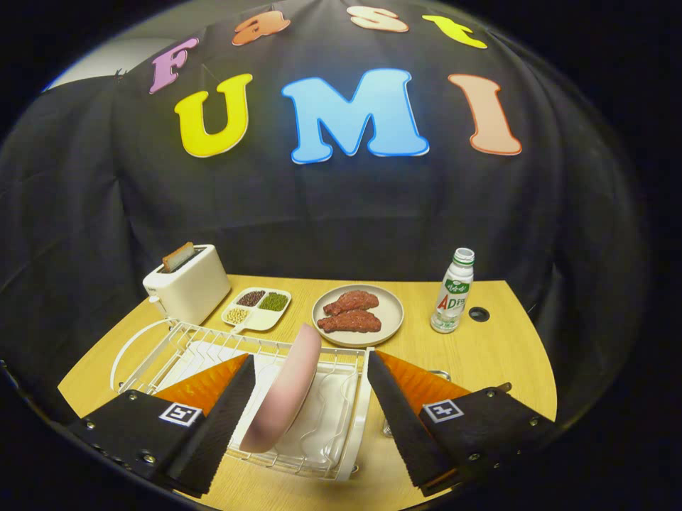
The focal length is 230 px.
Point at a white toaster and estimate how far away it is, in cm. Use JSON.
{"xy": [187, 292], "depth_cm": 49.1}
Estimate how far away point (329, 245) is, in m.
0.68
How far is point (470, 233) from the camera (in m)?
0.53
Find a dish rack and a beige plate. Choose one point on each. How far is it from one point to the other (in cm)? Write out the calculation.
Dish rack: pixel (332, 409), depth: about 29.2 cm
Beige plate: pixel (389, 311), depth: about 50.1 cm
Difference across the image: about 19.6 cm
Depth difference = 50.1 - 29.2 = 20.9 cm
Total distance = sqrt(difference across the image^2 + depth difference^2) = sqrt(19.6^2 + 20.9^2) = 28.7 cm
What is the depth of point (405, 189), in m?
0.54
